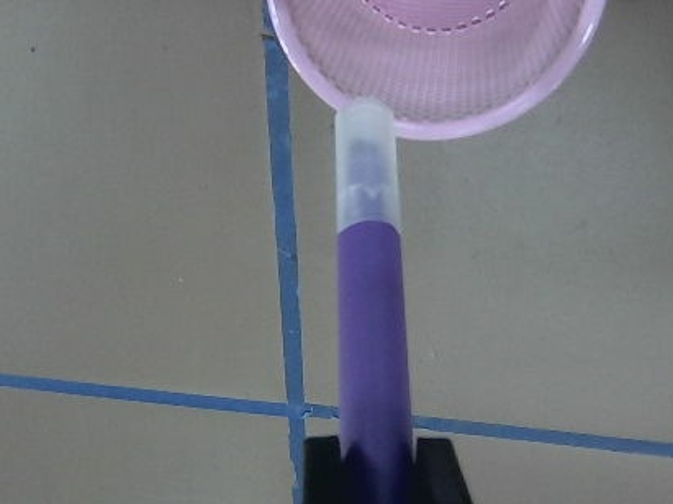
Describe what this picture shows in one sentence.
A gripper holds a purple marker with a translucent cap, pointing toward a pink round basket on a grayish-tan surface marked with crossing lines of blue tape.

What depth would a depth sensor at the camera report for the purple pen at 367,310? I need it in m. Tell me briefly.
Roughly 0.167 m from the viewpoint.

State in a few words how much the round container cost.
Can't tell from the photo.

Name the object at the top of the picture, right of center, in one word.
Basket

